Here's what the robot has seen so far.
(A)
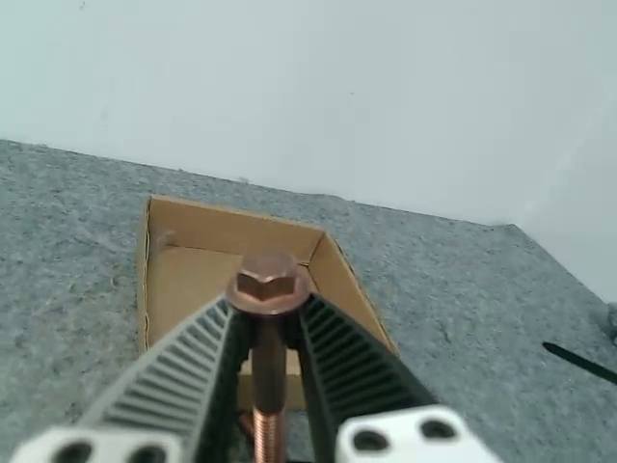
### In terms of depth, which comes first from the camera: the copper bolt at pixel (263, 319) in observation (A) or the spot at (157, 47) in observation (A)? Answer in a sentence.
The copper bolt at pixel (263, 319) in observation (A) is nearer the lens.

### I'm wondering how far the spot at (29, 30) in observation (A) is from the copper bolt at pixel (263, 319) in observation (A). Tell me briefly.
0.500 metres

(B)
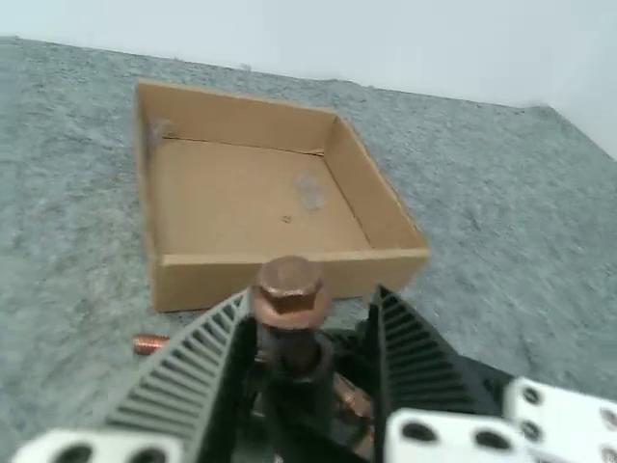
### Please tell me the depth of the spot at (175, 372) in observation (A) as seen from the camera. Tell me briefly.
Approximately 0.090 metres.

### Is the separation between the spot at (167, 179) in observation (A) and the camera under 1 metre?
yes

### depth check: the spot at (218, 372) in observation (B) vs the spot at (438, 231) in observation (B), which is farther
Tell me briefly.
the spot at (438, 231) in observation (B)

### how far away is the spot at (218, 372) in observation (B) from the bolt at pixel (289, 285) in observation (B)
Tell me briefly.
Roughly 0.026 metres in a straight line.

